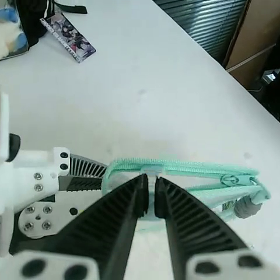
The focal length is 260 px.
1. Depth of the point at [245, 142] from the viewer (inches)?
18.1 in.
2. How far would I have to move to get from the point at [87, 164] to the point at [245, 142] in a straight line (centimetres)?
32.9 cm.
